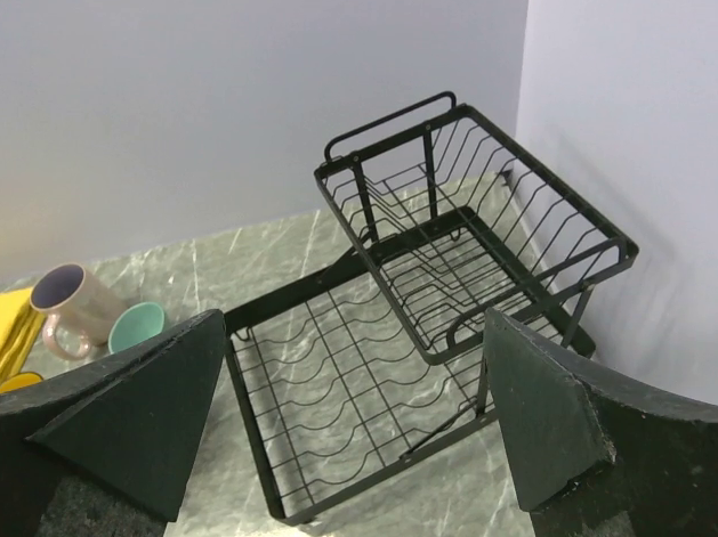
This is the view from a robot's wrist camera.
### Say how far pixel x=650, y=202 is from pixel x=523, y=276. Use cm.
~21 centimeters

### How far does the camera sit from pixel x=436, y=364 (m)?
~0.36 meters

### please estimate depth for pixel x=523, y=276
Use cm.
~62 centimeters

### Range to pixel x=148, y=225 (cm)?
~81 centimeters

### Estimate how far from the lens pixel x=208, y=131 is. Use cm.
~68 centimeters

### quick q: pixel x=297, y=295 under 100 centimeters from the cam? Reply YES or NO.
YES

